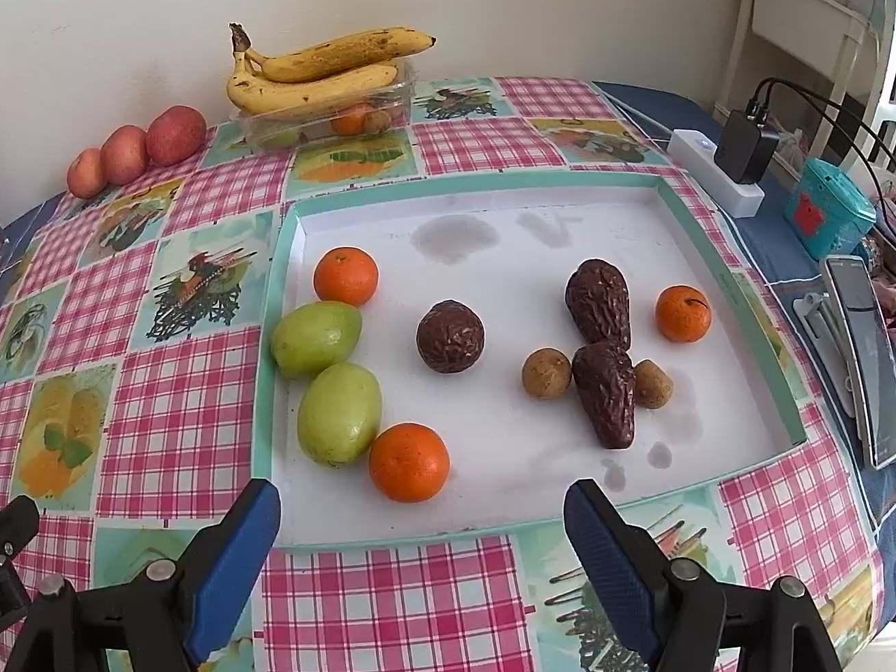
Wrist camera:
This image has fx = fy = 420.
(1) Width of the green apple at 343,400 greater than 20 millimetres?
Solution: yes
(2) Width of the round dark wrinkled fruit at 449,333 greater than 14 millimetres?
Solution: yes
